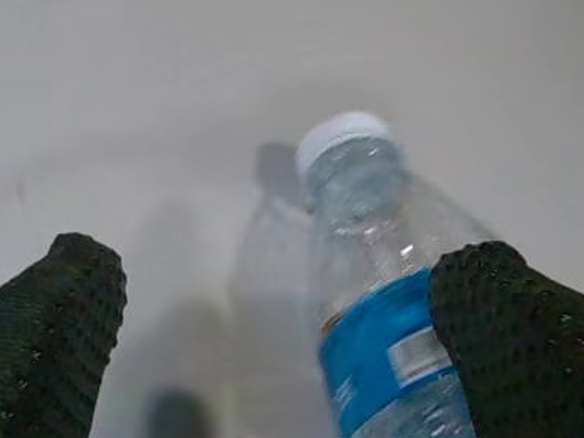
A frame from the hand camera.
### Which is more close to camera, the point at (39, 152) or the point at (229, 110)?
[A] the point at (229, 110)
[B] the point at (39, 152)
[B]

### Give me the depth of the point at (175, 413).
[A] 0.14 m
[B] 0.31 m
[A]

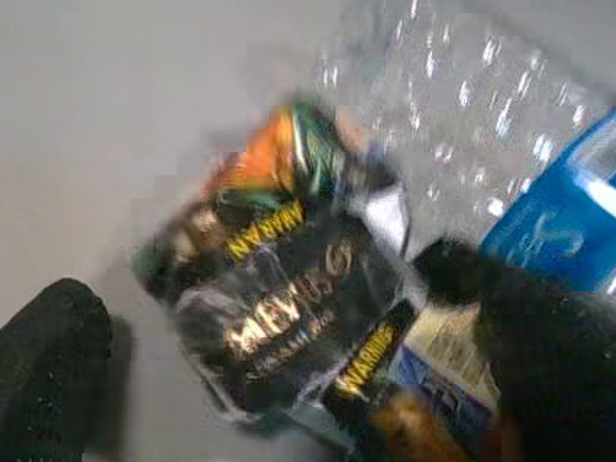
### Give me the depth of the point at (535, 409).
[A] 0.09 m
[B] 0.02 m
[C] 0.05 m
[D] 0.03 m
[A]

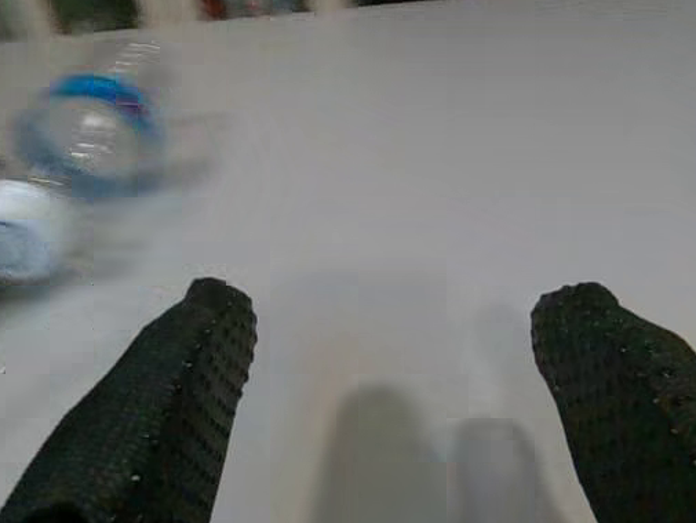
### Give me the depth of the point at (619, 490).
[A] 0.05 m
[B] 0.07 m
[B]

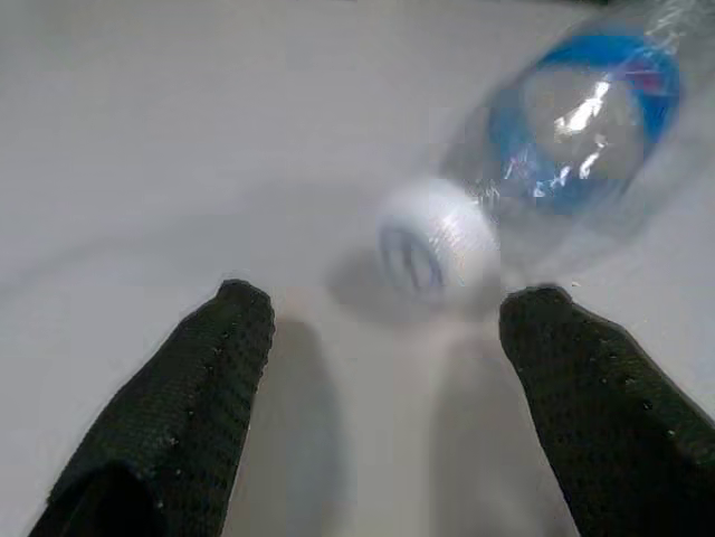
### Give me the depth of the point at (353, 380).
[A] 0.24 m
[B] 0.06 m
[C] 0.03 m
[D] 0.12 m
[D]

